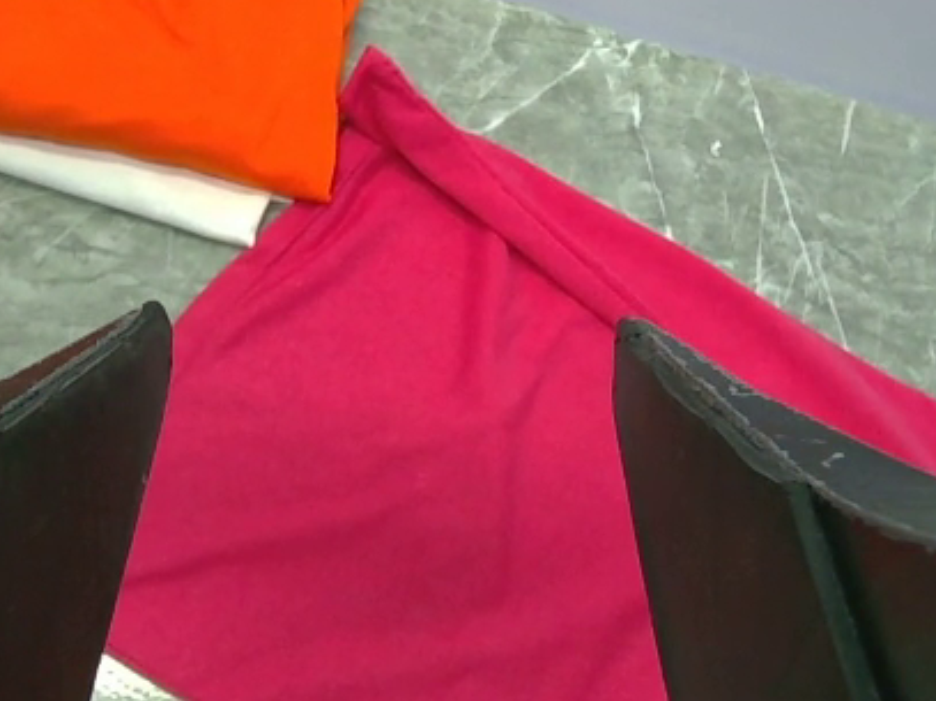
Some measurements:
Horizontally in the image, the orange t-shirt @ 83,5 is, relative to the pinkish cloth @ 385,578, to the left.
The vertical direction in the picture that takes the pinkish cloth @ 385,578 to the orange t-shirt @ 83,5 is up.
